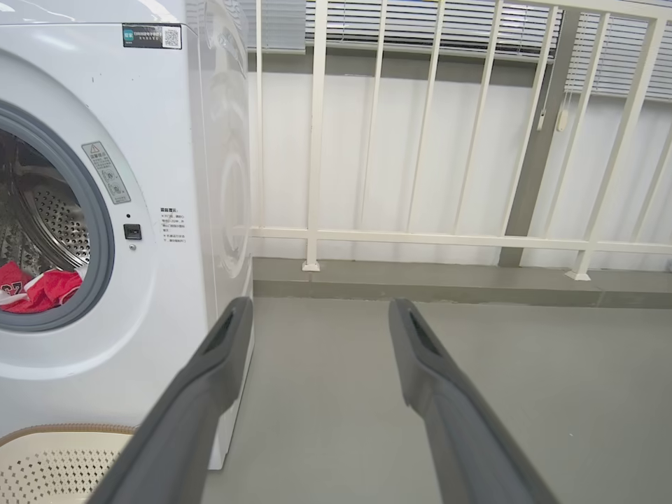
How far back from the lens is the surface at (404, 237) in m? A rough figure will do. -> approx. 1.3 m
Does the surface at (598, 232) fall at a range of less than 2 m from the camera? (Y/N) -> Y
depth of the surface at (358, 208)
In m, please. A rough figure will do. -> approx. 1.3 m
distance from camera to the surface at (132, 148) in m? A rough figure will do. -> approx. 0.4 m
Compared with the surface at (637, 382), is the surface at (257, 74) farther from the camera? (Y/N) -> Y
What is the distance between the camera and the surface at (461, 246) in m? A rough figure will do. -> approx. 1.4 m
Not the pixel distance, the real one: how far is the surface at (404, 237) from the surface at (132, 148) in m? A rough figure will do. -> approx. 1.0 m
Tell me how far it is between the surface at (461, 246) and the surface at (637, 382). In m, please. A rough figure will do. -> approx. 0.7 m
